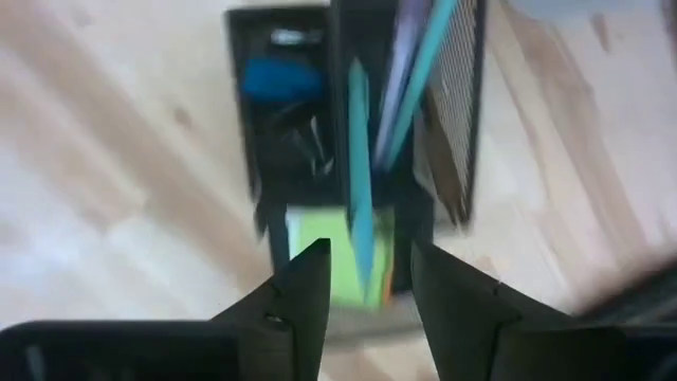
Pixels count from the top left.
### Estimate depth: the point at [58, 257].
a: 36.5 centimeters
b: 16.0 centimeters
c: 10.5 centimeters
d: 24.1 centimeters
d: 24.1 centimeters

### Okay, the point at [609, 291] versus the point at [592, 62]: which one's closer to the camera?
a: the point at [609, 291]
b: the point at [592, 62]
b: the point at [592, 62]

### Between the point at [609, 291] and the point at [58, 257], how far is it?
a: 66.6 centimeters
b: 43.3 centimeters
b: 43.3 centimeters

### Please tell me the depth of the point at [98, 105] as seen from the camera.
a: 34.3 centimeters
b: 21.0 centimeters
b: 21.0 centimeters

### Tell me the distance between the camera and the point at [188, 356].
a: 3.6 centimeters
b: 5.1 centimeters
a: 3.6 centimeters

